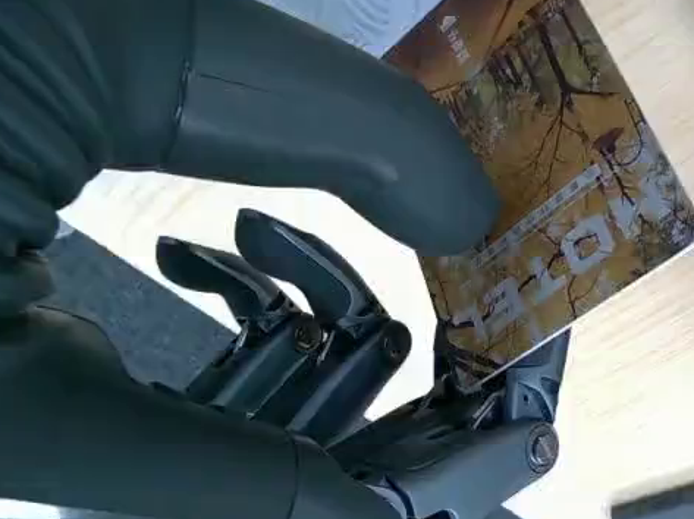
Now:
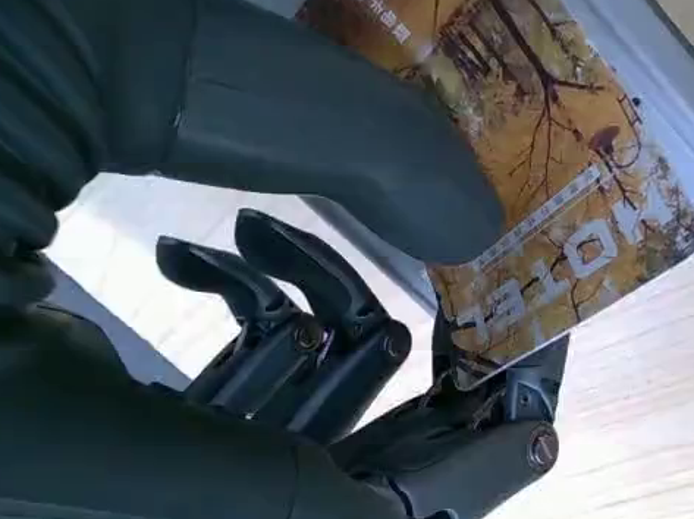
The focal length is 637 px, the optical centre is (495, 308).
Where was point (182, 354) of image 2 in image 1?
[135, 249]
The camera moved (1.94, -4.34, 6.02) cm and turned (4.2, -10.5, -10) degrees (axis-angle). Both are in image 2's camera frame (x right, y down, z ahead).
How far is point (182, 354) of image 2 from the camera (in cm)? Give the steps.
Match in image 1: (135, 249)
Lens distortion: small
Corrected for the turn = (135, 249) rotated by (-4.2, 10.5, 10) degrees = (287, 252)
Parallax in x = 287 - 182 = 105 px
Pixels from centre = 287 - 495 = -208 px
Depth = (focal length * move right - pixels from centre * move ahead) / parallax = (637 * 1.94 - (-208) * 6.02) / 105 = (1235.78 - (-1252.16)) / 105 = 2487.94 / 105 = 23.7 cm
